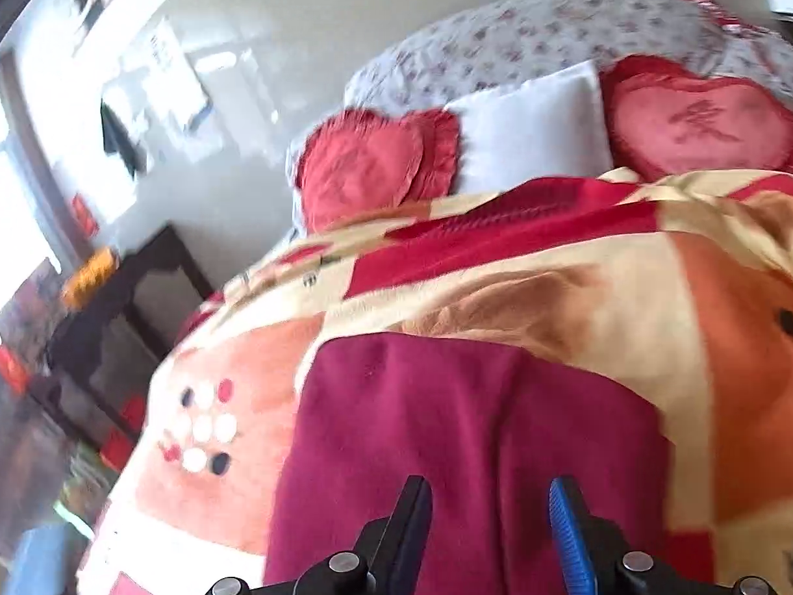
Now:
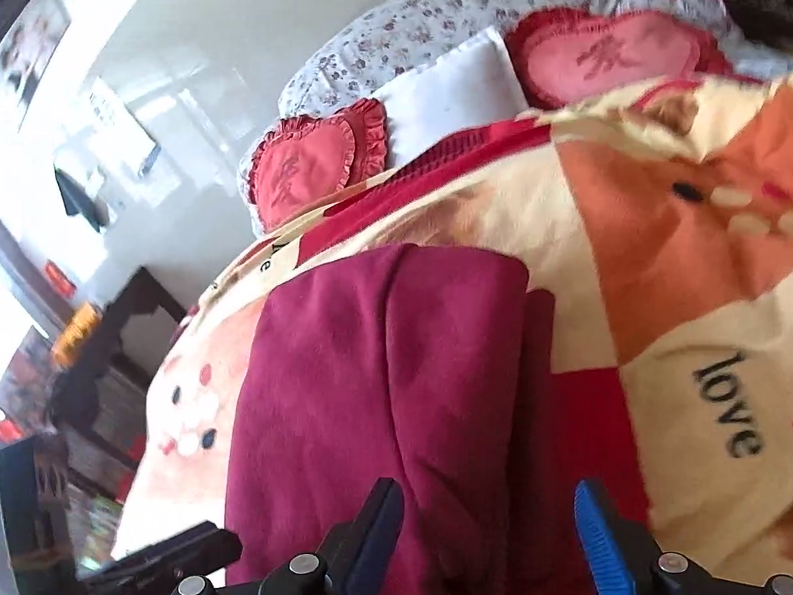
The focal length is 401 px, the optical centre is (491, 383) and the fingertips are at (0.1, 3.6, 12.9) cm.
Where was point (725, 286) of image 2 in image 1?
out of view
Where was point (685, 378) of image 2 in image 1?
[775, 556]
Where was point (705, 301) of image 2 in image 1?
out of view
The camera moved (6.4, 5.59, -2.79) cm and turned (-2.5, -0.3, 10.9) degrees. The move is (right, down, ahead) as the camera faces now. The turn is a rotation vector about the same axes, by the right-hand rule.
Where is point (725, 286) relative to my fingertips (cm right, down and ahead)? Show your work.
Match in image 1: out of view, so can't triangulate
Estimated depth: about 18.6 cm
Right of the camera: about 12.7 cm
Down from the camera: about -5.3 cm
Offset = (right, down, depth) - fingertips = (12.7, -5.3, 18.6) - (0.1, 3.6, 12.9) = (12.6, -8.9, 5.7) cm
Is that point where the fingertips would close? no
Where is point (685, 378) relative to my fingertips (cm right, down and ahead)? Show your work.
Match in image 1: (775, 556)
Lens distortion: too large to triangulate
Estimated depth: about 18.0 cm
Right of the camera: about 9.5 cm
Down from the camera: about -0.3 cm
Offset = (right, down, depth) - fingertips = (9.5, -0.3, 18.0) - (0.1, 3.6, 12.9) = (9.4, -3.9, 5.1) cm
Is that point where the fingertips would close? no
